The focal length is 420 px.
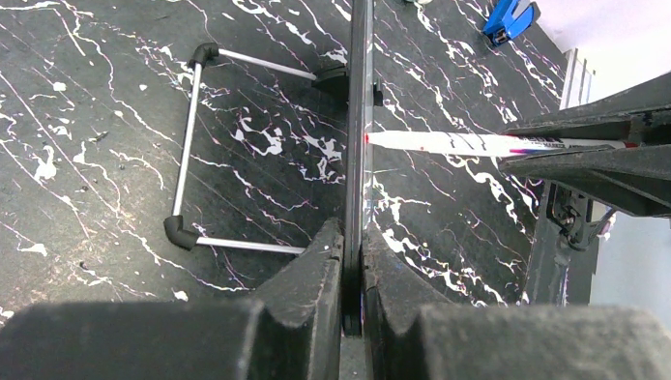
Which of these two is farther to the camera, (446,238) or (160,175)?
(446,238)

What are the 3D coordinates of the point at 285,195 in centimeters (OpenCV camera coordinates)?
(-3.9, 0.4, 33.3)

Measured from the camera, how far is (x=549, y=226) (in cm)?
52.2

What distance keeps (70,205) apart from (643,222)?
810mm

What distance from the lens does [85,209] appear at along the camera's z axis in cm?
25.8

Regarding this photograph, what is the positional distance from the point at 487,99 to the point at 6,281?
50.7 centimetres

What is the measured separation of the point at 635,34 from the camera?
26.01 inches

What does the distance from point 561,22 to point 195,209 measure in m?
0.704

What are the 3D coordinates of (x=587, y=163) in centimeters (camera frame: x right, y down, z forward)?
(10.6, -1.1, 16.9)

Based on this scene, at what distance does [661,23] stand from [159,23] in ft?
2.448

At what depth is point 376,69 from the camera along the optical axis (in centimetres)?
43.1

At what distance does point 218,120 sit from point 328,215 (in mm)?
114

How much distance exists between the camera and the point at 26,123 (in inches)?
10.02

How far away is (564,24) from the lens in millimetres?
697

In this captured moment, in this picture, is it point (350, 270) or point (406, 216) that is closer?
point (350, 270)

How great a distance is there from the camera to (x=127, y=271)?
0.261 m

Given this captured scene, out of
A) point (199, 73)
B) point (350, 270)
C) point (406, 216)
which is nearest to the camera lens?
point (350, 270)

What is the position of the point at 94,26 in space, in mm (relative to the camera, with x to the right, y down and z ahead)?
(-165, -112, 290)

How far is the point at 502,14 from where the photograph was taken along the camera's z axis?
1.856 feet

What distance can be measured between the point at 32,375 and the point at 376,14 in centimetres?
47.8

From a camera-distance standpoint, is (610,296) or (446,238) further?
(610,296)

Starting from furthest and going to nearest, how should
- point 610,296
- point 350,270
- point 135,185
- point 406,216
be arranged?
point 610,296 → point 406,216 → point 135,185 → point 350,270

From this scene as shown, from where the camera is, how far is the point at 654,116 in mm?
163
